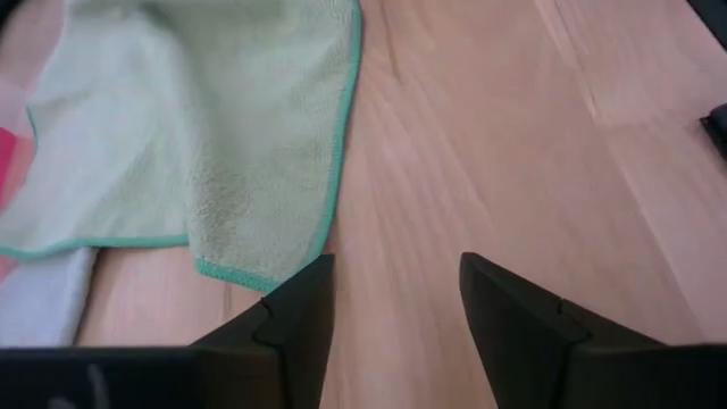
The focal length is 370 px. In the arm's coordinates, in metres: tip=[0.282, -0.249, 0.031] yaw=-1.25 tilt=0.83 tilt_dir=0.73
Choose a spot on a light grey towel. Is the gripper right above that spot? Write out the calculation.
Light grey towel: pixel (43, 289)
Where the gripper would land: (437, 294)
Gap right in the image: about -0.281 m
Gap up in the image: about 0.022 m
Image right, in the arm's axes = (cos(yaw), sin(yaw)) = (cos(-1.25), sin(-1.25)) = (0.315, -0.949)
Image up, in the arm's axes = (-sin(yaw), cos(yaw)) = (0.949, 0.315)
Move = gap right * image right + gap up * image up = -0.281 * (0.315, -0.949) + 0.022 * (0.949, 0.315) = (-0.068, 0.274) m
Goal = tip + move = (0.282, -0.249) + (-0.068, 0.274) = (0.214, 0.025) m
Length of the move = sqrt((-0.068)^2 + 0.274^2) = 0.282 m
Lined up (within 0.02 m)? 0.282 >= 0.02, so no
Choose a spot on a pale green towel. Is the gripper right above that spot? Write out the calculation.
Pale green towel: pixel (190, 106)
Where the gripper would land: (437, 294)
Gap right in the image: about -0.167 m
Gap up in the image: about 0.144 m
Image right, in the arm's axes = (cos(yaw), sin(yaw)) = (cos(-1.25), sin(-1.25)) = (0.315, -0.949)
Image up, in the arm's axes = (-sin(yaw), cos(yaw)) = (0.949, 0.315)
Move = gap right * image right + gap up * image up = -0.167 * (0.315, -0.949) + 0.144 * (0.949, 0.315) = (0.084, 0.204) m
Goal = tip + move = (0.282, -0.249) + (0.084, 0.204) = (0.366, -0.045) m
Length of the move = sqrt(0.084^2 + 0.204^2) = 0.221 m
Lined up (within 0.02 m)? 0.221 >= 0.02, so no
